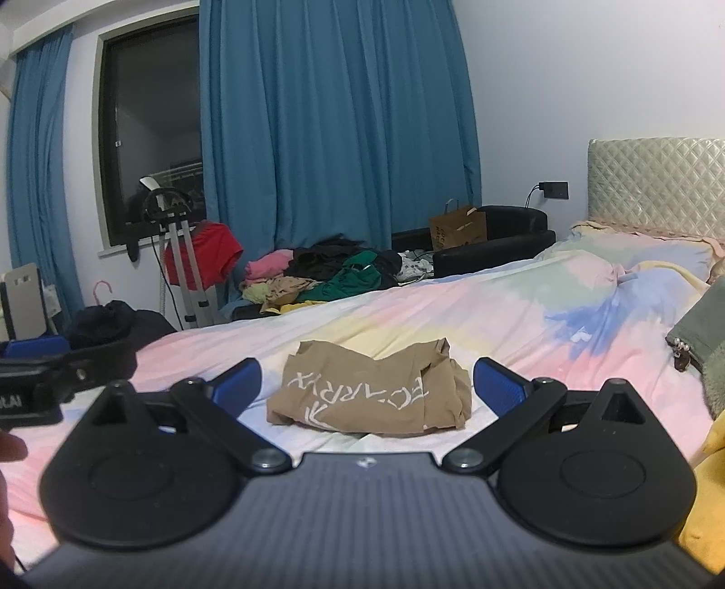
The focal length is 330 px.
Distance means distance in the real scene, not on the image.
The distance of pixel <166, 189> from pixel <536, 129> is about 1.80 m.
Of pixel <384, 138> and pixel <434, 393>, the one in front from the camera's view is pixel <434, 393>.
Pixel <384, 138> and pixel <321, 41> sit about 0.71 m from each other.
